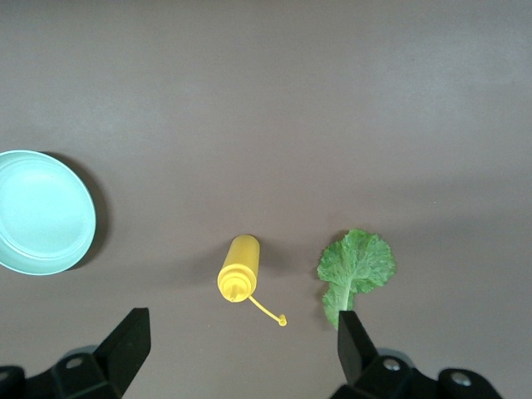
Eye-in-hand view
1. Consider two statements: the lettuce leaf is to the right of the yellow bottle @ (237, 278), and the lettuce leaf is to the left of the yellow bottle @ (237, 278). Which statement fails, the second claim or the first claim?
the second claim
2. If the robot grabbed the lettuce leaf when it meant to grab the yellow bottle @ (237, 278), did it err to the left or right?
right
